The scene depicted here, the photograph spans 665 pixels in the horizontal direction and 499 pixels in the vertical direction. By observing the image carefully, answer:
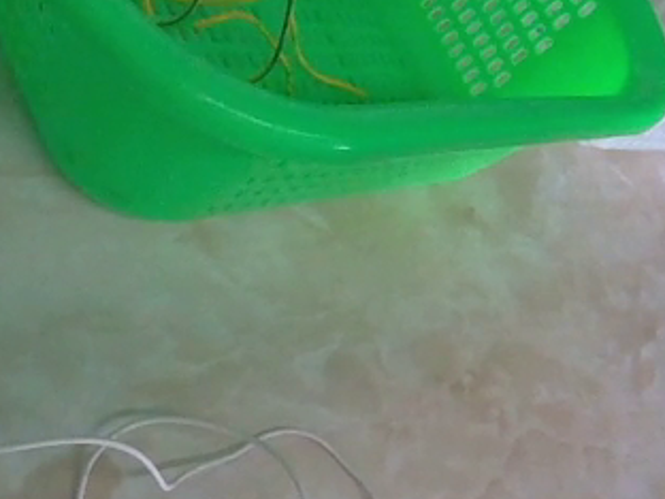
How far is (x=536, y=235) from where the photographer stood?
0.393 m

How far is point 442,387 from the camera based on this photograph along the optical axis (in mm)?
311

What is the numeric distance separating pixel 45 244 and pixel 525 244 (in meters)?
0.216

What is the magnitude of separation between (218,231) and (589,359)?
0.588ft

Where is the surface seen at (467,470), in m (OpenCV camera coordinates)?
(0.049, 0.080, 0.297)

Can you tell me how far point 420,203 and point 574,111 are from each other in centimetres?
10.0

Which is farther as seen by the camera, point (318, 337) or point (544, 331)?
point (544, 331)

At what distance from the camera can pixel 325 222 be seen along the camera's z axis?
1.059ft

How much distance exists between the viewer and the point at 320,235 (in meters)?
0.319

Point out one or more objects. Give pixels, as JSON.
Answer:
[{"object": "white cable", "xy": [177, 446]}]

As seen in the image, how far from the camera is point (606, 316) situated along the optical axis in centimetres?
39.1

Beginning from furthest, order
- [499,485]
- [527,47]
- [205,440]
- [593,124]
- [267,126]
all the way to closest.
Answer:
[527,47], [499,485], [593,124], [205,440], [267,126]

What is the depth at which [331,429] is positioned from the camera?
27.5cm

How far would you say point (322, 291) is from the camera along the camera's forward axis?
305mm

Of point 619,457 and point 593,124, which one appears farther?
point 619,457

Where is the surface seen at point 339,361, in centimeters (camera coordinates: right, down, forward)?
(0.3, 3.9, 29.2)

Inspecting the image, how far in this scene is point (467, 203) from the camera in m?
0.377

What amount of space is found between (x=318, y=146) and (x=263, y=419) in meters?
0.103
